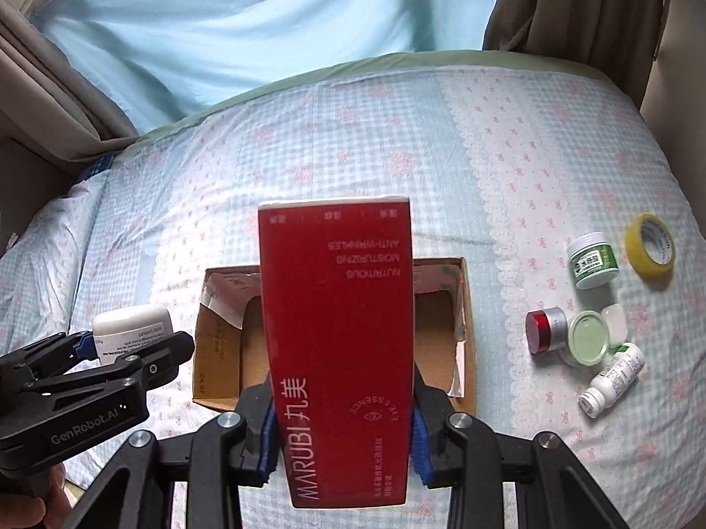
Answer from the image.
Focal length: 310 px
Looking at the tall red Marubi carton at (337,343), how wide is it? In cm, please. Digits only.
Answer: 3.9
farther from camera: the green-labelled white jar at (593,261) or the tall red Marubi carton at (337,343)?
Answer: green-labelled white jar
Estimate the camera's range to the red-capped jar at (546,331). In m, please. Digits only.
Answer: 0.290
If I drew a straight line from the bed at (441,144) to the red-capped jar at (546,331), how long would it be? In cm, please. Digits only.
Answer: 32.8
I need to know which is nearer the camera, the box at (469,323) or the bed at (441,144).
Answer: box
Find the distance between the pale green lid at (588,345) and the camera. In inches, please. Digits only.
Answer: 10.8
